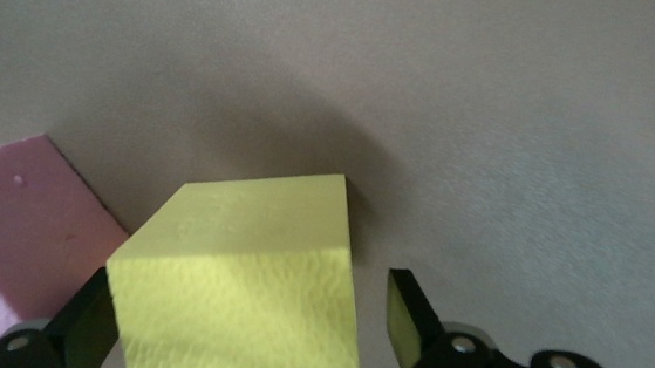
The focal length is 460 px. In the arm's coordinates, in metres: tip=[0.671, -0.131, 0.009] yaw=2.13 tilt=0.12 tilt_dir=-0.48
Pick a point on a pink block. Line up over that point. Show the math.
Pink block: pixel (7, 232)
Spot straight below the gripper: (255, 295)
Error right in the image: about -0.068 m
Error up in the image: about 0.034 m
Image right, in the arm's axes = (cos(yaw), sin(yaw)) = (cos(2.13), sin(2.13)) = (-0.531, 0.848)
Image up, in the arm's axes = (-sin(yaw), cos(yaw)) = (-0.848, -0.531)
Move = error right * image right + error up * image up = -0.068 * (-0.531, 0.848) + 0.034 * (-0.848, -0.531) = (0.007, -0.076) m
Goal = tip + move = (0.671, -0.131) + (0.007, -0.076) = (0.678, -0.207) m
Length of the move = sqrt(0.007^2 + (-0.076)^2) = 0.076 m
Lined up before moving (within 0.02 m)? 0.076 >= 0.02, so no
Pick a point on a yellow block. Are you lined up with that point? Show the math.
Yellow block: pixel (231, 287)
Spot straight below the gripper: (255, 295)
Error right in the image: about 0.003 m
Error up in the image: about 0.030 m
Image right, in the arm's axes = (cos(yaw), sin(yaw)) = (cos(2.13), sin(2.13)) = (-0.531, 0.848)
Image up, in the arm's axes = (-sin(yaw), cos(yaw)) = (-0.848, -0.531)
Move = error right * image right + error up * image up = 0.003 * (-0.531, 0.848) + 0.030 * (-0.848, -0.531) = (-0.027, -0.013) m
Goal = tip + move = (0.671, -0.131) + (-0.027, -0.013) = (0.644, -0.144) m
Length of the move = sqrt((-0.027)^2 + (-0.013)^2) = 0.030 m
Lined up (within 0.02 m)? 0.030 >= 0.02, so no
